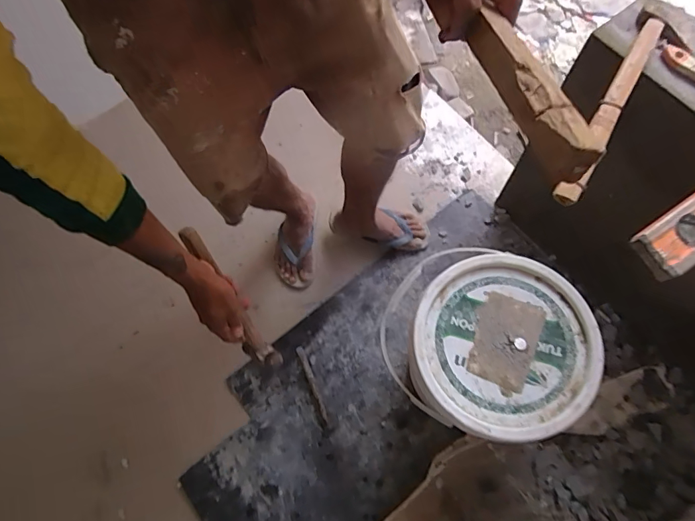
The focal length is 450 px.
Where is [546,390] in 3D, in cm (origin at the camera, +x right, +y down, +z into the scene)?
(32.2, 21.1, 72.6)

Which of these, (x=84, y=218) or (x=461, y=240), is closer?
(x=84, y=218)

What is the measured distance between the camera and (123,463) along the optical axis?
39.88 inches

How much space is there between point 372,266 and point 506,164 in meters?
0.463

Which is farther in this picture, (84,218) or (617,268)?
(617,268)

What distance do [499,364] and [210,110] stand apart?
0.589 m

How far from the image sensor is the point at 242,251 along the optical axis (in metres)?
1.133

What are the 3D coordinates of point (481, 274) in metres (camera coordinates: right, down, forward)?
(0.235, 0.025, 0.787)

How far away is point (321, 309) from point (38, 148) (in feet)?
2.553

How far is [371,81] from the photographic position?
59.2 cm

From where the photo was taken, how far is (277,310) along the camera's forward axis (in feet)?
3.596

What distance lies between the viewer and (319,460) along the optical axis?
99.4 cm

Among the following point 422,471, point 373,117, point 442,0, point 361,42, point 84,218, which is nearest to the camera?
point 442,0

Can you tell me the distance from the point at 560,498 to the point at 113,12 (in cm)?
109.9

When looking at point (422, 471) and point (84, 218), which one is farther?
point (422, 471)

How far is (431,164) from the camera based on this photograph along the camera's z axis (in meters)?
1.212

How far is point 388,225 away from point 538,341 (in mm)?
447

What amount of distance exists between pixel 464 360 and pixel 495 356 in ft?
0.173

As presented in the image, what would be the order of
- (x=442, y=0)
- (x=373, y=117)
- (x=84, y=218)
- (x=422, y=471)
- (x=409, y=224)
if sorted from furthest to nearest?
(x=409, y=224)
(x=422, y=471)
(x=373, y=117)
(x=84, y=218)
(x=442, y=0)

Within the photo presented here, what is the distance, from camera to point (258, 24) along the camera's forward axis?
0.536 metres

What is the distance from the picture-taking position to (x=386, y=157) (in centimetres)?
73.5

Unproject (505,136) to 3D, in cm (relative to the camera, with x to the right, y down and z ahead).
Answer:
(46.3, -36.2, 131.3)

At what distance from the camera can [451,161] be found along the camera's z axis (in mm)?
1213
